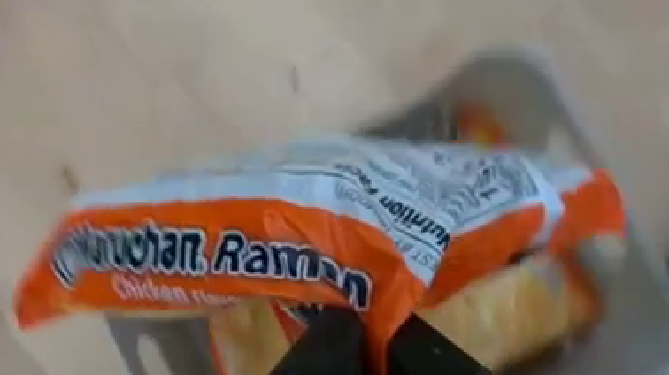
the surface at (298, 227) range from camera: 10 centimeters
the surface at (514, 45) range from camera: 30 centimeters
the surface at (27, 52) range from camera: 30 centimeters
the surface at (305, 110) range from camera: 30 centimeters
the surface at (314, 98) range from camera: 30 centimeters
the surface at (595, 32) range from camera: 30 centimeters
